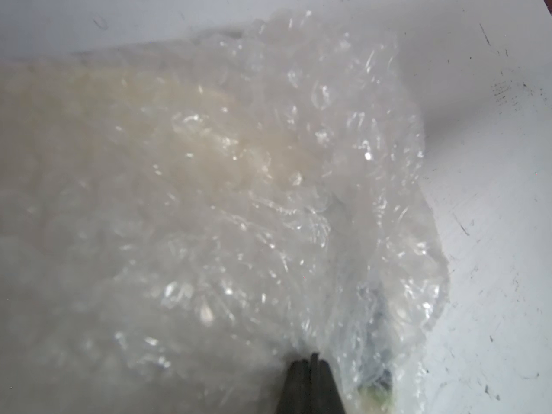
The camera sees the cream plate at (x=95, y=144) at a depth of 0.085 meters.
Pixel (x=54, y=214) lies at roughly 0.076 meters from the camera.
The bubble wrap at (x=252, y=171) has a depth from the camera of 0.095 meters.
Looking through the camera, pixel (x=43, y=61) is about 0.093 meters away.
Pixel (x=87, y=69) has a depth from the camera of 0.094 meters.
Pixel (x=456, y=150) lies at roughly 0.177 meters from the camera.
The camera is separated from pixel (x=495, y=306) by 0.156 meters.
